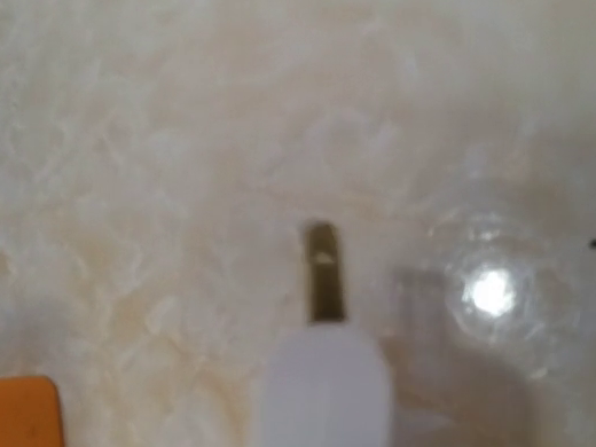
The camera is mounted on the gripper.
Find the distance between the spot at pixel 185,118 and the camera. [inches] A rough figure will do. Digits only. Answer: 7
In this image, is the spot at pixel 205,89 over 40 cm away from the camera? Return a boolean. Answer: false
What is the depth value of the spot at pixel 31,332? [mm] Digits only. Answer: 191
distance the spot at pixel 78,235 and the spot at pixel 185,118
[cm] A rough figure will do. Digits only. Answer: 5
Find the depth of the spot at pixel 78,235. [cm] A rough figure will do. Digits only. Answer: 19
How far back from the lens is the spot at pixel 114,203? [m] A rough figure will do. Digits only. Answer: 0.18
